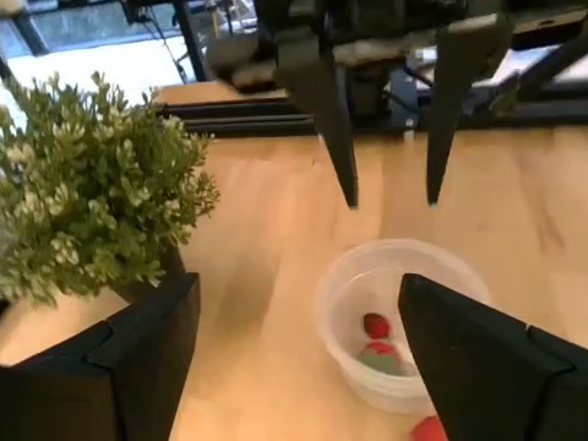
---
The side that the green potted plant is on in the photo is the left.
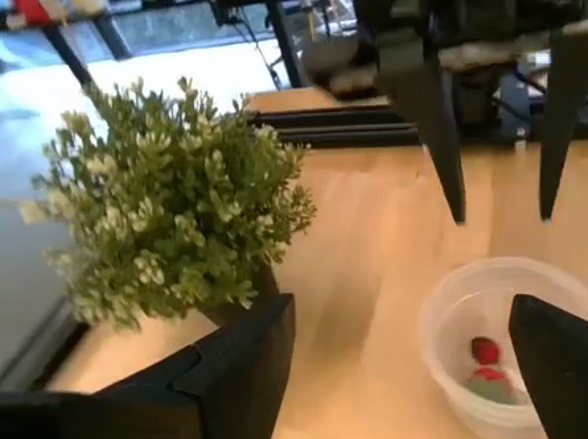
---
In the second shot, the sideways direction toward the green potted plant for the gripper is left.
